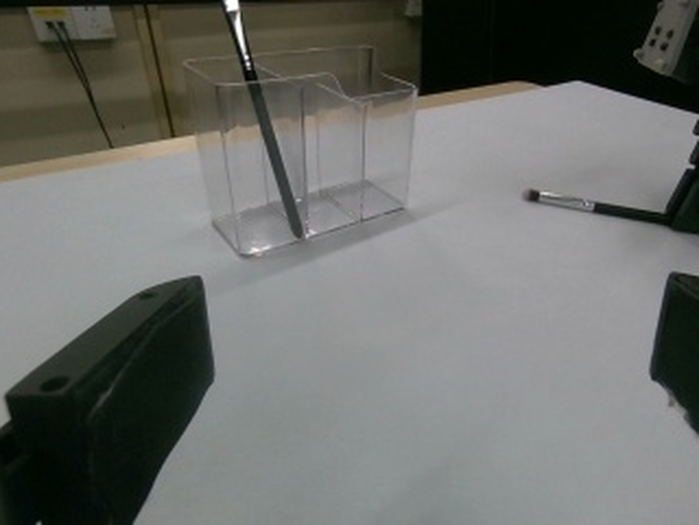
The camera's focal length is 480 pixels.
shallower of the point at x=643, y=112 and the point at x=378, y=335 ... the point at x=378, y=335
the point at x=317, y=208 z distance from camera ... 29.6 centimeters
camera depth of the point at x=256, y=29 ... 147.9 centimeters
